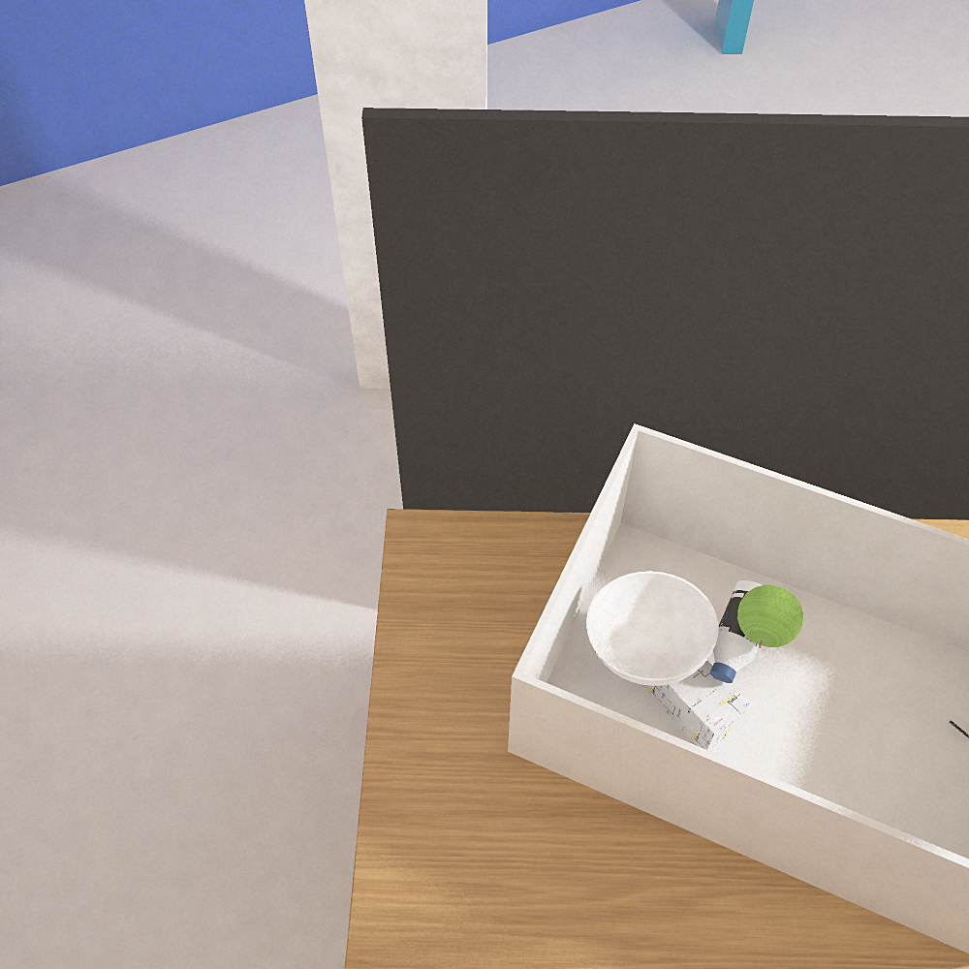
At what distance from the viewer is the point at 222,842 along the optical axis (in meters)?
2.02

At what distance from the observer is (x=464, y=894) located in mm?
1244

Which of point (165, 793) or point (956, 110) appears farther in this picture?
point (956, 110)

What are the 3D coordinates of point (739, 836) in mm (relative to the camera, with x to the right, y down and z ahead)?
(301, 415, 1235)

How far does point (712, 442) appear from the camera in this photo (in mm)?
1781

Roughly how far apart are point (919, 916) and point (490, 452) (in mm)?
961

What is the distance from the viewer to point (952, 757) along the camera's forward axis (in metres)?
1.34

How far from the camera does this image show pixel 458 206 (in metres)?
1.39

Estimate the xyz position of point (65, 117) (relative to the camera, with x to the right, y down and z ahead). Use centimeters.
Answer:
(-123.8, -108.4, 310.2)

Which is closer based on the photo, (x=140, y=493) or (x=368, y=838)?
(x=368, y=838)

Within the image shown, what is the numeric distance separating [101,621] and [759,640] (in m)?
1.56

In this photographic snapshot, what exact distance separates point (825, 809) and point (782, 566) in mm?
442

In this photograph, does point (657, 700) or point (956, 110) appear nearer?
point (657, 700)

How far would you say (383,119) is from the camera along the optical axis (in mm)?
1283

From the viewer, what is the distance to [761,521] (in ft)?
4.63

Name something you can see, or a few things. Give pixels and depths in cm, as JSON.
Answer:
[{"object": "bowl", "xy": [652, 628], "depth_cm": 136.7}]

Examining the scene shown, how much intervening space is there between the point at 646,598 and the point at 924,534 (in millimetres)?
351

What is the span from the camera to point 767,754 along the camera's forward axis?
1344 mm
